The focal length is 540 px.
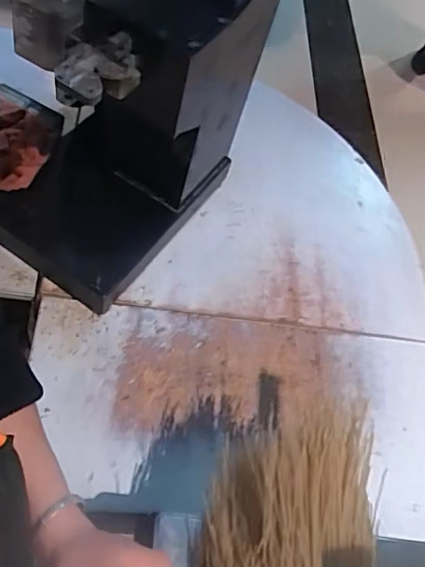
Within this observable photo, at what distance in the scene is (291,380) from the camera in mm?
818

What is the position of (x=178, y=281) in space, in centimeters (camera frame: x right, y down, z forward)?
(-5.5, -0.4, 86.7)

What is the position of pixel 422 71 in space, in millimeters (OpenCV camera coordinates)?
(926, -944, 2530)

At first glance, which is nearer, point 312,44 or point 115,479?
point 115,479

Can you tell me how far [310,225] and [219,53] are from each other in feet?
1.414

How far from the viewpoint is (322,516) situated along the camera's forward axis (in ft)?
1.625

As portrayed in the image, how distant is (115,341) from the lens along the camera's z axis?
2.581 ft

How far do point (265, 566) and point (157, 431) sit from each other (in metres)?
0.278

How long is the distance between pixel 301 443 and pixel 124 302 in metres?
0.377

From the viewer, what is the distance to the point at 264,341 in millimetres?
840

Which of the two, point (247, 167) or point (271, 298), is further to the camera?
point (247, 167)

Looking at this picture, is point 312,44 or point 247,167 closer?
point 247,167

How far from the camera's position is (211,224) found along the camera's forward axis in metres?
0.946

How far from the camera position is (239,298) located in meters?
0.874

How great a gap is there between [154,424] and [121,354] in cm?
11.3

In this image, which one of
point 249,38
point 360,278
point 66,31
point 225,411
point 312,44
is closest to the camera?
point 66,31

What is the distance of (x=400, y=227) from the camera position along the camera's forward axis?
1002 millimetres

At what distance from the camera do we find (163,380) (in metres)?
0.769

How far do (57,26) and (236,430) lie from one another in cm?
54.9

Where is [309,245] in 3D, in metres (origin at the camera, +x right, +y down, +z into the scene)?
(0.162, -0.065, 0.950)

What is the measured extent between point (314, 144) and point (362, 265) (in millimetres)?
260

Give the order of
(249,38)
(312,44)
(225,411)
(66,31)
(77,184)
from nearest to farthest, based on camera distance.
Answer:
(66,31) → (249,38) → (225,411) → (77,184) → (312,44)

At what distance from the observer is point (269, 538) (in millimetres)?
484
